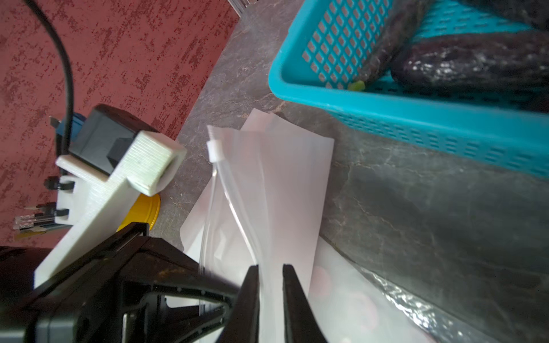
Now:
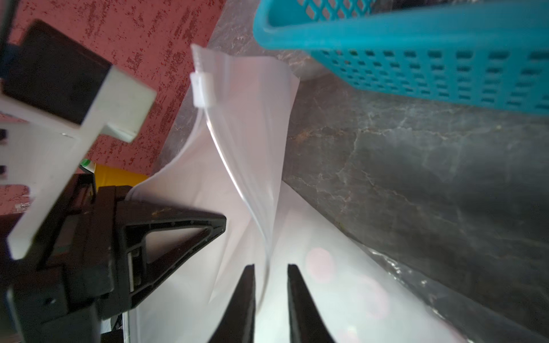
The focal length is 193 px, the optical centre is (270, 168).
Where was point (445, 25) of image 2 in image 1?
[414, 113]
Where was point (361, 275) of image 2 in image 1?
[354, 291]
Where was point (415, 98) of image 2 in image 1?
[398, 140]
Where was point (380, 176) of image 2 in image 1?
[370, 204]
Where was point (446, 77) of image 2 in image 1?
[419, 133]
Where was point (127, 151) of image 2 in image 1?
hidden
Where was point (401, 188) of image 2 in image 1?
[387, 215]
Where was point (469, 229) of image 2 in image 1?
[441, 252]
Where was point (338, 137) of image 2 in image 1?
[334, 168]
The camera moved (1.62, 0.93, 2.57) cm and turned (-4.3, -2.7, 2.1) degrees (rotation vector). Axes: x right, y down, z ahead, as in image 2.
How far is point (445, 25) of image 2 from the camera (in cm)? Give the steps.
Same point in image 1: (414, 113)
Lens distortion: small, but non-square pixels can throw off triangulation
Depth by eye ~ 6.2 cm
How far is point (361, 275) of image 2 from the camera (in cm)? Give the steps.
Same point in image 1: (354, 291)
Lens distortion: small, but non-square pixels can throw off triangulation
Depth by eye ~ 14.7 cm
